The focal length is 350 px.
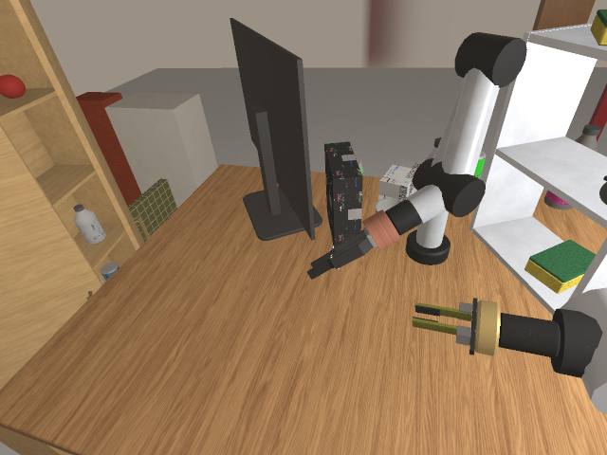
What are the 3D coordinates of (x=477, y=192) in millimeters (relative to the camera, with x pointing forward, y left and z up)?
(553, -278, 55)

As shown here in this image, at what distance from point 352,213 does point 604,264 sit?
1.339ft

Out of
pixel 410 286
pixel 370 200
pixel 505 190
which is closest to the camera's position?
pixel 410 286

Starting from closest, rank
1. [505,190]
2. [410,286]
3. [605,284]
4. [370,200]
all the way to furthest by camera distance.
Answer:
[605,284] < [410,286] < [505,190] < [370,200]

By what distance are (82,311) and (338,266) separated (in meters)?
0.538

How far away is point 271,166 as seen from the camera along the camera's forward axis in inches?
32.12

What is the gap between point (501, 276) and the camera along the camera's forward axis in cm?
69.5

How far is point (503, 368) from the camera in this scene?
0.547 meters

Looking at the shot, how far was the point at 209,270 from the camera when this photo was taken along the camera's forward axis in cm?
77.1

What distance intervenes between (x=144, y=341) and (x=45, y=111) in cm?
90.7

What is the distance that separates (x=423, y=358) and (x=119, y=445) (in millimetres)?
480

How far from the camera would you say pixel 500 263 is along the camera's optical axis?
0.723 meters

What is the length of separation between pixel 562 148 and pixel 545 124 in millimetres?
55

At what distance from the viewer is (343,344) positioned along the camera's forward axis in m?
0.601

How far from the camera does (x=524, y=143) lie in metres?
0.683

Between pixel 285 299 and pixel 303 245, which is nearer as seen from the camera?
pixel 285 299

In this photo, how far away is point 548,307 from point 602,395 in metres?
0.250

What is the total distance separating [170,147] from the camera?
1724mm

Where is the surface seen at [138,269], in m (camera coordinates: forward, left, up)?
(0.791, 0.376, -0.096)

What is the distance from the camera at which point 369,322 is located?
0.632 m

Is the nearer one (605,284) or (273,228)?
(605,284)

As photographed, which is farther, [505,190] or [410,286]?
[505,190]

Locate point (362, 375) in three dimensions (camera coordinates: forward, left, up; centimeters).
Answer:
(55.5, -9.5, -23.8)
